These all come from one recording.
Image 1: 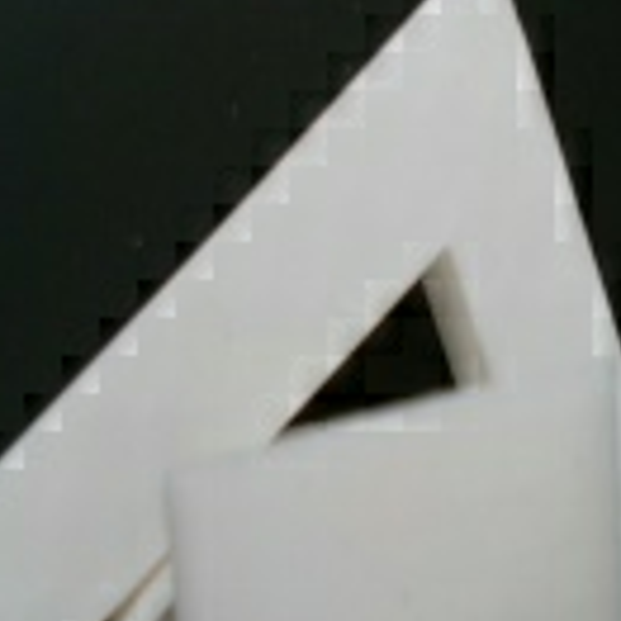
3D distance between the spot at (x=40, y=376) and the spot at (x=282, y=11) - 0.061 m
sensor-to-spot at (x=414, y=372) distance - 0.150 m
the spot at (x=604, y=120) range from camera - 0.153 m
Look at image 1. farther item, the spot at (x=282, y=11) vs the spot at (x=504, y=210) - The spot at (x=282, y=11)
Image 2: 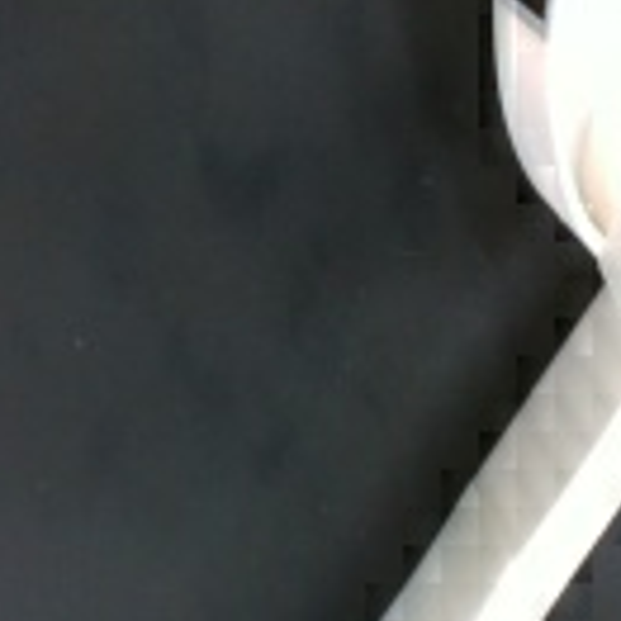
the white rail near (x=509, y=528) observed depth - 0.251 m
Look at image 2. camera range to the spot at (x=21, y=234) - 0.203 m
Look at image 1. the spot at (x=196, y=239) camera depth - 0.146 m
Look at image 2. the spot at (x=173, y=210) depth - 0.213 m
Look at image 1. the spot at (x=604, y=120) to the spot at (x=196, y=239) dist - 0.083 m
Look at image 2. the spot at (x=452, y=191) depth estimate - 0.236 m
